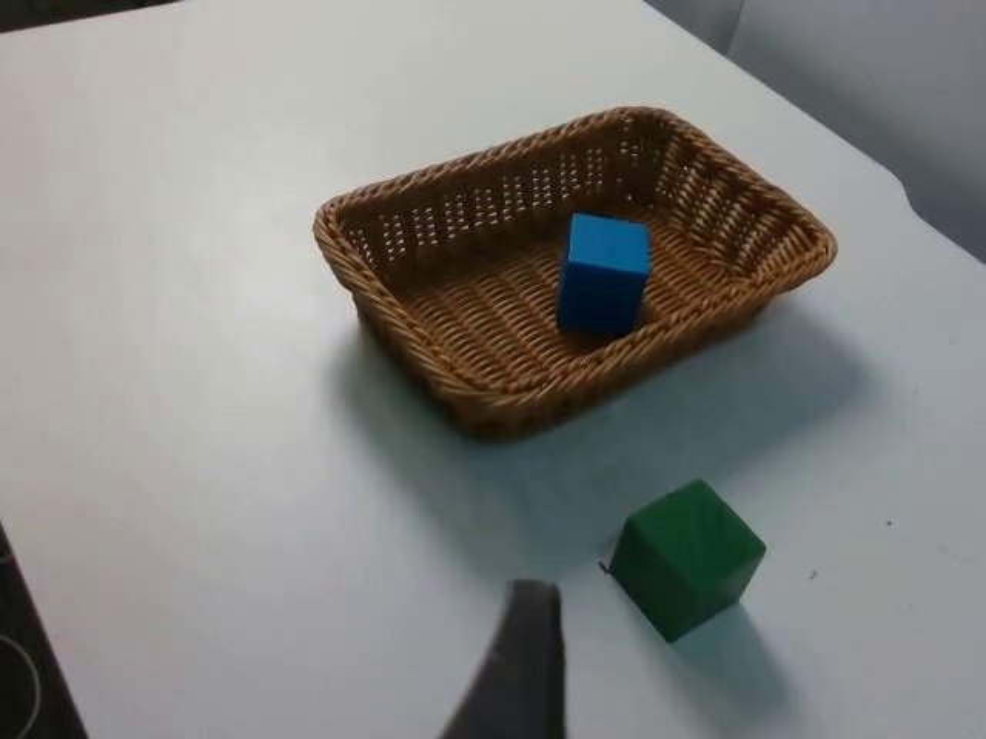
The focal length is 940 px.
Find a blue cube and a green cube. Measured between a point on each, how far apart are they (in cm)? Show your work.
Blue cube: at (601, 273), depth ≈ 56.6 cm
Green cube: at (689, 559), depth ≈ 44.6 cm
Offset across the image ≈ 15.4 cm
Depth offset = 56.6 − 44.6 = 12.0 cm
Distance = √(offset across the image² + depth offset²) = √(15.4² + 12.0²) = 19.5 cm
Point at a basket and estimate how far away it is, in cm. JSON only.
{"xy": [404, 330], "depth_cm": 50.1}
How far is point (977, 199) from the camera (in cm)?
78.7
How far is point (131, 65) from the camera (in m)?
0.768
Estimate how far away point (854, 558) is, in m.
0.524
